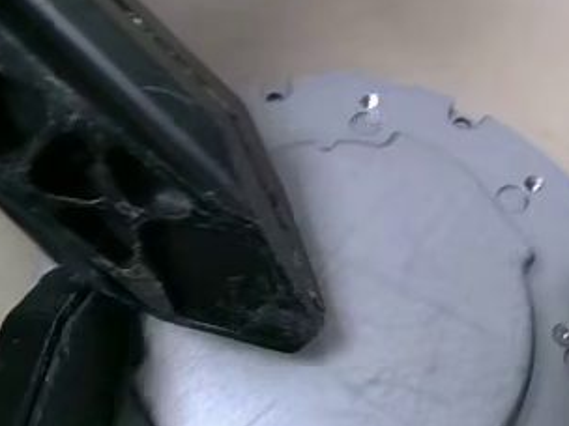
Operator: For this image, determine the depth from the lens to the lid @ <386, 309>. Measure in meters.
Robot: 0.092m
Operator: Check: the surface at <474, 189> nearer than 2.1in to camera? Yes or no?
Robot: no
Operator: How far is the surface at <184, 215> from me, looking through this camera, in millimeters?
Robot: 83mm
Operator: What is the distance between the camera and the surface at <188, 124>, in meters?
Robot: 0.078m
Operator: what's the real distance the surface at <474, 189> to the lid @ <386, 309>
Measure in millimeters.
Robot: 22mm
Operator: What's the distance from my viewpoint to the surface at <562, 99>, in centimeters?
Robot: 14.5cm
